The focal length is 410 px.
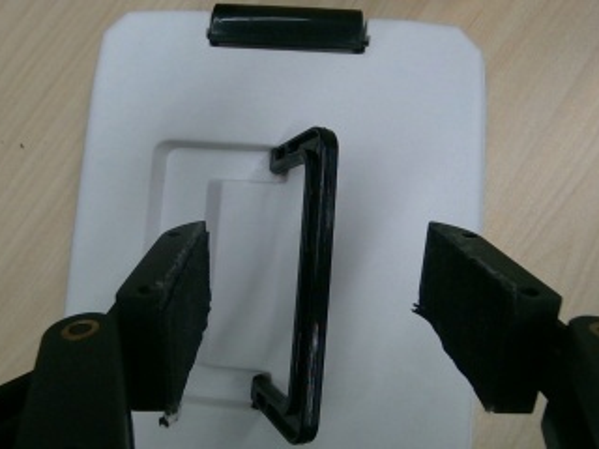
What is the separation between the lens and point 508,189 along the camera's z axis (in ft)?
0.65

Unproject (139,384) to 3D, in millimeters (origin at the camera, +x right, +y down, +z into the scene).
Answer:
(-30, 30, 74)

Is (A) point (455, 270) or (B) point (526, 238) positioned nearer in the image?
(A) point (455, 270)

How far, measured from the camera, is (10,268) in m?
0.20

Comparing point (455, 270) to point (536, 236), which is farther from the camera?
point (536, 236)

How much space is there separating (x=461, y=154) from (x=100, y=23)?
193 millimetres

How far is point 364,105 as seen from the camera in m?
0.18

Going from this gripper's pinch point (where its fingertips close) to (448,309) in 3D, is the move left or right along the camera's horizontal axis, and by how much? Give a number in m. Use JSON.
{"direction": "right", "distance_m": 0.029}

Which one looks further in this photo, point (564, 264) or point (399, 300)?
point (564, 264)

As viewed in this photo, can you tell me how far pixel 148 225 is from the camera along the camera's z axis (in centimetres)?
17.4

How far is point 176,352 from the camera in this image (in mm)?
77

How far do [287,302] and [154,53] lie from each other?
0.12 metres

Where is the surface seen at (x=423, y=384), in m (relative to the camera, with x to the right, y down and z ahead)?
(0.051, 0.066, 0.169)

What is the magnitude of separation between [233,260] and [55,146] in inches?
4.56

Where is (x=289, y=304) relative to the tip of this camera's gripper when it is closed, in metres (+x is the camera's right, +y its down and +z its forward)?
(-0.009, 0.026, 0.057)

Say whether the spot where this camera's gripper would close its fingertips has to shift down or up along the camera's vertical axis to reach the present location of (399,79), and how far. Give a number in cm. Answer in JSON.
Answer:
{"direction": "up", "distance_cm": 7.0}

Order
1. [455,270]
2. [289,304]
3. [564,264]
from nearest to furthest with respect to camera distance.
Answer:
[455,270] → [289,304] → [564,264]

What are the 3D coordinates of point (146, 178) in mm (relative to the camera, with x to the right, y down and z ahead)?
(-67, -20, 174)

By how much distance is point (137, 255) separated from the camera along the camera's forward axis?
6.77 inches

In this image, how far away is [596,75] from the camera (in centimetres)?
20.4

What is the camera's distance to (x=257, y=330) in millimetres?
170

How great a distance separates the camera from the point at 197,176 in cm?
17.7

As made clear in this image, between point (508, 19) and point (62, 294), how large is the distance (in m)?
0.26

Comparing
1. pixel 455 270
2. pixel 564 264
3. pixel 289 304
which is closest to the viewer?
pixel 455 270

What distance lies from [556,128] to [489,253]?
0.15 meters

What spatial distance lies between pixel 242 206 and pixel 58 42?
14.0 cm

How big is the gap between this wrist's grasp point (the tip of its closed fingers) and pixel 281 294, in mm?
63
